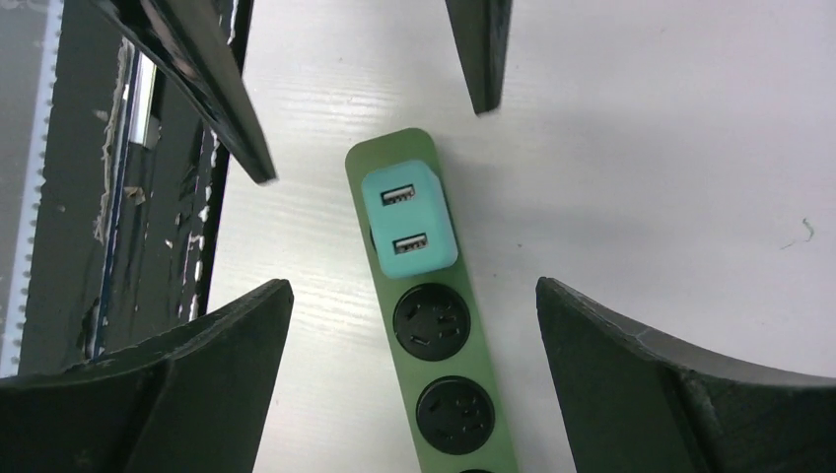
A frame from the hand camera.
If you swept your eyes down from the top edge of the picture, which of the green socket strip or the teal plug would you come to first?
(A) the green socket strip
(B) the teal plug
B
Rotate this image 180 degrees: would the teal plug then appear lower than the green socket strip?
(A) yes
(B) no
A
